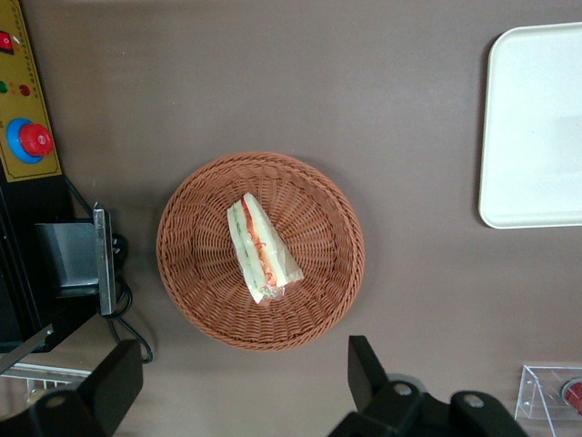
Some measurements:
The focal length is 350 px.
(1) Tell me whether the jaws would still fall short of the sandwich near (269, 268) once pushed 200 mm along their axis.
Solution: yes
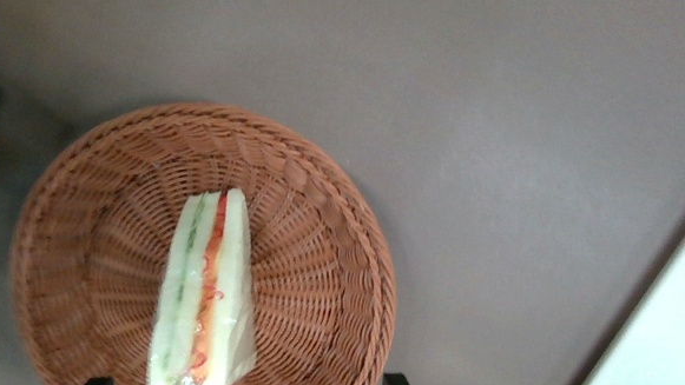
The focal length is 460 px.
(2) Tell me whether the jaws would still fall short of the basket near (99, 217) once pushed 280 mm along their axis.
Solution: no
